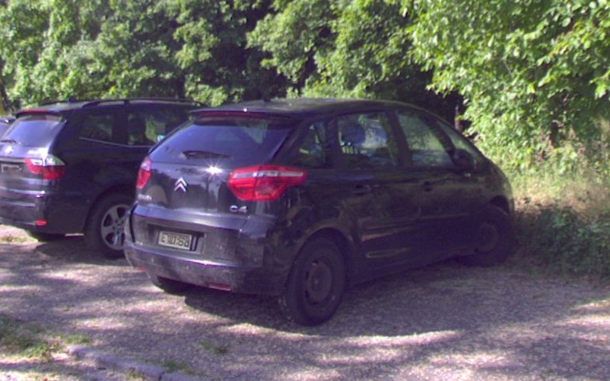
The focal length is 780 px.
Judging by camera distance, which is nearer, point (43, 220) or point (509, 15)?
point (43, 220)

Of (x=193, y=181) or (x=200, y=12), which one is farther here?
(x=200, y=12)

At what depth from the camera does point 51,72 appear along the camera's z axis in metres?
30.7

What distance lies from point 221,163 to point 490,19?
872cm

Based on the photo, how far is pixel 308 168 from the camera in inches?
226

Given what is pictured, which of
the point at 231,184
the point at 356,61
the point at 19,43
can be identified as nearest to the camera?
the point at 231,184

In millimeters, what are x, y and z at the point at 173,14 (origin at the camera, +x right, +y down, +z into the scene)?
(-4617, -5976, 26550)

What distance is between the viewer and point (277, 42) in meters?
24.0

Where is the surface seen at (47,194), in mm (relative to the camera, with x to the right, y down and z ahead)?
(-2600, 35, 7792)

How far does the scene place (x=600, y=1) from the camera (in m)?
11.3

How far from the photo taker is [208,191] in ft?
18.5

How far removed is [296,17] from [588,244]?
1523cm

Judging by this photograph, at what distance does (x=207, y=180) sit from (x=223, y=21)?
828 inches

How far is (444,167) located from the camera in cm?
712

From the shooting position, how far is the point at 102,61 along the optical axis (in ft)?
90.7

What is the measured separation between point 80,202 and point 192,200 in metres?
2.60

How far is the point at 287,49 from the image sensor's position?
24.4 metres

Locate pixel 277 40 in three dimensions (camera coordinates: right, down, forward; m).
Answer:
(-0.88, -4.57, 23.95)

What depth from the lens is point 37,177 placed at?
7995 millimetres

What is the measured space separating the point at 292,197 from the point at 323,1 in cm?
1846

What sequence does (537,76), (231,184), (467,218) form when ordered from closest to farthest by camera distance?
(231,184), (467,218), (537,76)

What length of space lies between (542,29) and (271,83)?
1612 centimetres

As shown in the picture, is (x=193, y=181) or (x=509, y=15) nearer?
(x=193, y=181)
